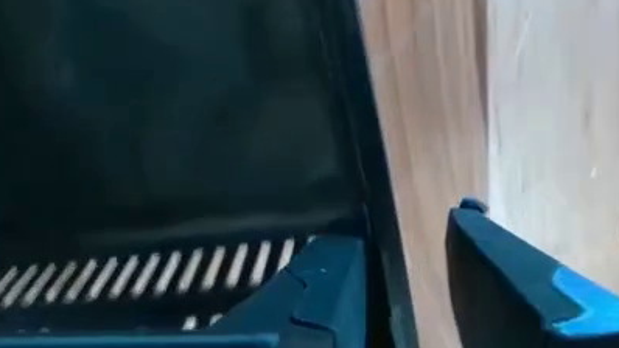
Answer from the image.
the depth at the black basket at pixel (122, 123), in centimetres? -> About 14.5 centimetres.
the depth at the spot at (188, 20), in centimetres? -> About 12.8 centimetres.
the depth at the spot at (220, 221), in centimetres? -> About 15.2 centimetres.
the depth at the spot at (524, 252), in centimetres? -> About 7.9 centimetres.
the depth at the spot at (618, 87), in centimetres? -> About 12.4 centimetres.
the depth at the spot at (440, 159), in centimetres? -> About 14.1 centimetres.
